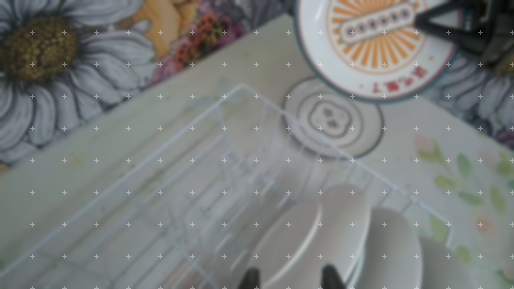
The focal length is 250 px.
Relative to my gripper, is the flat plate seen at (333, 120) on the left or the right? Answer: Right
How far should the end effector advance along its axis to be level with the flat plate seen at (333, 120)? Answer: 39.9 centimetres
